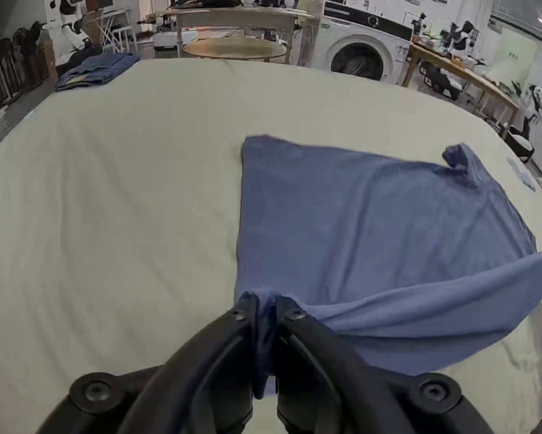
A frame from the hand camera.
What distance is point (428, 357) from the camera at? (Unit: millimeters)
Approximately 158mm.
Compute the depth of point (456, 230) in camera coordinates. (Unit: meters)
0.293m or so.
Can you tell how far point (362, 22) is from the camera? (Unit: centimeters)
Close to 88.4cm.
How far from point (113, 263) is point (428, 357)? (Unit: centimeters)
Approximately 33.5cm.
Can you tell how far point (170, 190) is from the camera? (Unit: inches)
About 11.0in from the camera.
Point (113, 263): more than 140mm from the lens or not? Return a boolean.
True
